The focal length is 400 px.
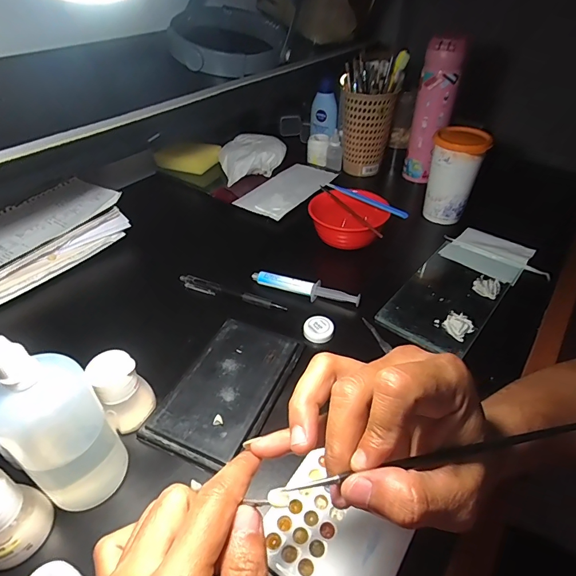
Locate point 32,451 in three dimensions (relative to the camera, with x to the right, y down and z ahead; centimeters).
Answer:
(-16.2, 10.4, 25.0)

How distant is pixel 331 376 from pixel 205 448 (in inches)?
6.57

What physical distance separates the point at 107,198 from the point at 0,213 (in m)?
0.16

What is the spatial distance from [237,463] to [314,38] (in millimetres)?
761

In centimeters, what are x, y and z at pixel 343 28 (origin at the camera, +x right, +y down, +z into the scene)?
(10.2, -47.9, 73.1)

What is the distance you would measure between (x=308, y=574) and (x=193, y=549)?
0.434 feet

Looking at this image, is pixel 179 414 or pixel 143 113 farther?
pixel 143 113

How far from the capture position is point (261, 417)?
0.35 m

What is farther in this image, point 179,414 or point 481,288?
point 481,288

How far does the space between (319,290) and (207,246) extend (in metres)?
0.45

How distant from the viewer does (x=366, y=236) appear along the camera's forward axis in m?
0.51

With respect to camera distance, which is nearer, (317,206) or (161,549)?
(161,549)

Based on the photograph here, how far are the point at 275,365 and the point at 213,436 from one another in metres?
0.09

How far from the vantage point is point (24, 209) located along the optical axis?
58.2cm

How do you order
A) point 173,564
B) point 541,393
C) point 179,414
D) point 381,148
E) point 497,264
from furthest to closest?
point 381,148, point 497,264, point 179,414, point 541,393, point 173,564

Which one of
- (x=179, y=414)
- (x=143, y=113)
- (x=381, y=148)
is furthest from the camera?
(x=381, y=148)

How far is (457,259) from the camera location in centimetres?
53.0

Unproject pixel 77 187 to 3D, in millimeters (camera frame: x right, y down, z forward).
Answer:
(-329, -157, 617)

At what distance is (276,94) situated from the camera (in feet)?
2.51

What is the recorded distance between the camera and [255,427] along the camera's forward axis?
34.8 centimetres

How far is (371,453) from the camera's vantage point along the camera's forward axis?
0.18 m

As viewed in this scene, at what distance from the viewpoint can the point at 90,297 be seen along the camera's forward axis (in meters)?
0.56

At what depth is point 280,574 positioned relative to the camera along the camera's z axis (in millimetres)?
265
